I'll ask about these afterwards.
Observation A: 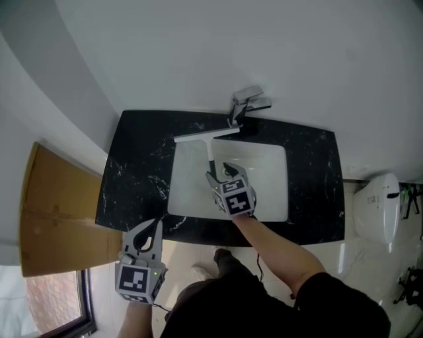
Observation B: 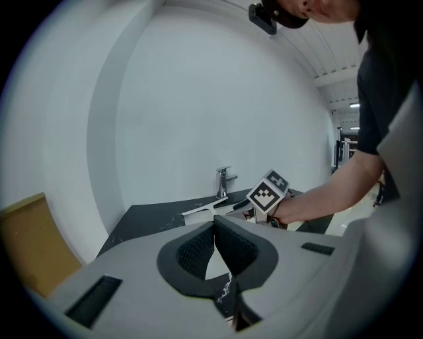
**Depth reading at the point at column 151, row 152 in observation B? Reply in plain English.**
Estimated at 42.7 cm.

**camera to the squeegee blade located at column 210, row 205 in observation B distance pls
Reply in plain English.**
Its depth is about 46.1 cm.

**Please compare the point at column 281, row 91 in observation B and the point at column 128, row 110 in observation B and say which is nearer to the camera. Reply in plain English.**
The point at column 128, row 110 in observation B is in front.

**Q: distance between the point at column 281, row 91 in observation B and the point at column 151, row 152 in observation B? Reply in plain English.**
roughly 105.8 cm

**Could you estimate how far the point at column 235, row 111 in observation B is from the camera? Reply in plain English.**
About 53.3 cm.

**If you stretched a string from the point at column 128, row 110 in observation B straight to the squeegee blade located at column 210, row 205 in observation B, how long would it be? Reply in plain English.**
~60.8 cm

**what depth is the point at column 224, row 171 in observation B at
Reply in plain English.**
About 51.1 cm from the camera.

